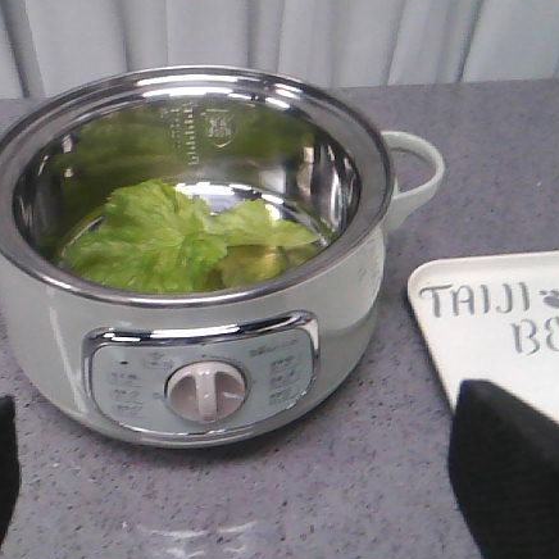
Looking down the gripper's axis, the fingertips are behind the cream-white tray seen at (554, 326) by 29.1 centimetres.
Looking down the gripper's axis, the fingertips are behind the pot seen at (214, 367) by 15.9 centimetres.
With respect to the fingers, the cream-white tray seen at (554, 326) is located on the right.
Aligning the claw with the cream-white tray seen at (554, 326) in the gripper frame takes 23.0 centimetres to the right and 12.7 centimetres down.
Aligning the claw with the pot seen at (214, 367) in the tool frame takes 0.4 centimetres to the left and 8.0 centimetres down.
